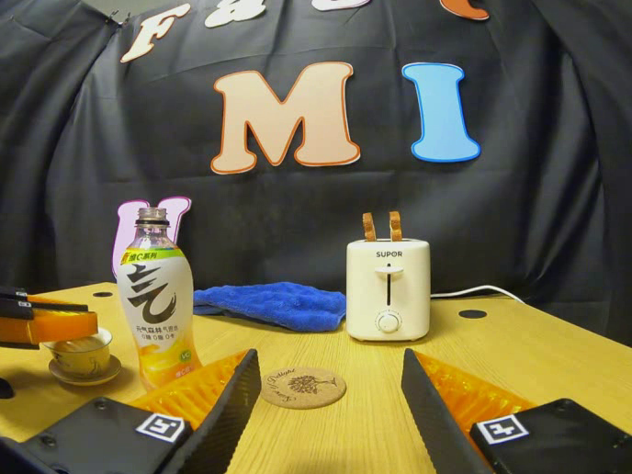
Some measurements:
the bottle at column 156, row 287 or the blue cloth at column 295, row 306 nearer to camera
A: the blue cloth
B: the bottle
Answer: B: the bottle
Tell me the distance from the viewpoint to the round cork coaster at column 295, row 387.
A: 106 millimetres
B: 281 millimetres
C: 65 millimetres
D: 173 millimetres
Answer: B: 281 millimetres
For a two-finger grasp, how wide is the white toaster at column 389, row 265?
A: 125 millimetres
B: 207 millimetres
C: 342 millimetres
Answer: A: 125 millimetres
